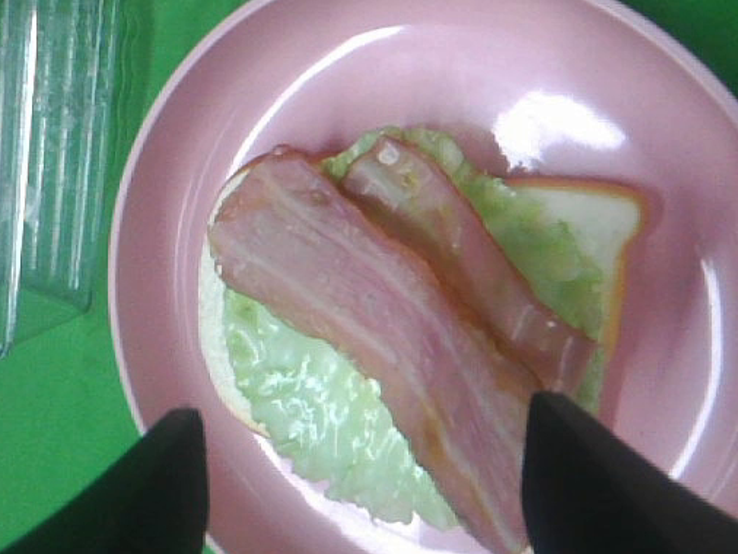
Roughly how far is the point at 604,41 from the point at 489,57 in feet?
0.11

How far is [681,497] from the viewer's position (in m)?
0.09

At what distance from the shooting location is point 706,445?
0.646ft

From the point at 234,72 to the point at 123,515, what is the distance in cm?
16.0

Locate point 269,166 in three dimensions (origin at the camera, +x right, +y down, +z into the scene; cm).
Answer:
(-2.9, -3.2, 21.2)

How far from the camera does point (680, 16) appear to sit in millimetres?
191

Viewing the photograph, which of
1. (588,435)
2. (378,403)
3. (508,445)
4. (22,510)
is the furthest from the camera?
(22,510)

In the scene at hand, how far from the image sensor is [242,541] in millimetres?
246

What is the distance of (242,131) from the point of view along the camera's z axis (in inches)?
9.10

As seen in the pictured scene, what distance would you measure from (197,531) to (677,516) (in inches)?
2.73

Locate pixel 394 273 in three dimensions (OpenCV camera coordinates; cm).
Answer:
(0.6, -0.1, 18.5)

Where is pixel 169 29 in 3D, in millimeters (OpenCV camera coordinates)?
(-68, -85, 249)

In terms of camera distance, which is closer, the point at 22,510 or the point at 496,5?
the point at 496,5

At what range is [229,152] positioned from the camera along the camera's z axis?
0.23m

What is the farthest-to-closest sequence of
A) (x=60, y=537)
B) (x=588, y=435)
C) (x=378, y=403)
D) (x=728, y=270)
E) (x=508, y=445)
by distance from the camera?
(x=378, y=403), (x=728, y=270), (x=508, y=445), (x=588, y=435), (x=60, y=537)

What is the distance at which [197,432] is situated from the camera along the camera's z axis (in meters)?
0.11

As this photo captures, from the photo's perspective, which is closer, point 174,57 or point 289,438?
point 289,438

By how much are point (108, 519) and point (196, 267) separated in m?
0.17

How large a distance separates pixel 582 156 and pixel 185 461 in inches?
5.49

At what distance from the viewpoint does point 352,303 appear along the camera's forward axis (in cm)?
19.7

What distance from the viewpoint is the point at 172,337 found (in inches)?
9.87

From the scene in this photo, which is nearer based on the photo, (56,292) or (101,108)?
(101,108)

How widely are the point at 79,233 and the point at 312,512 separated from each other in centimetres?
13.7
